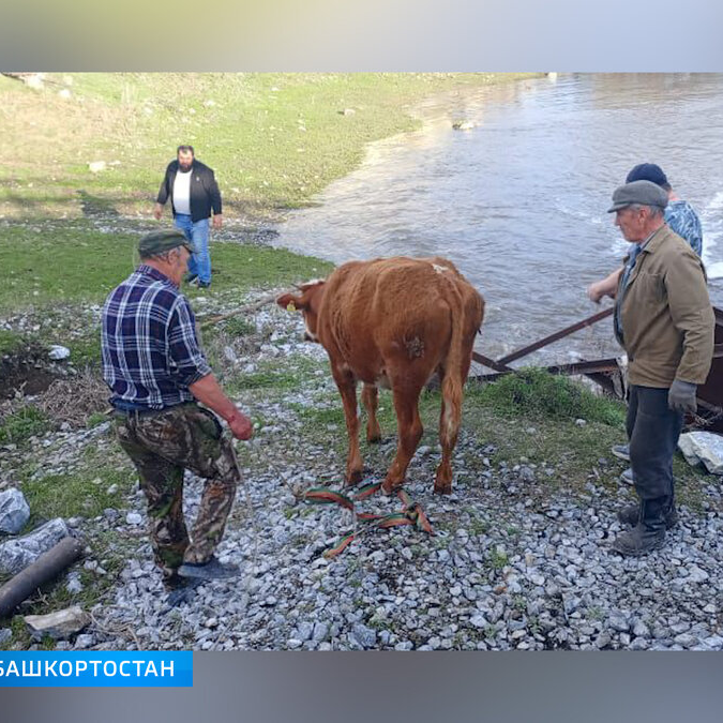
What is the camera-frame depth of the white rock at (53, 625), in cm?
368.0
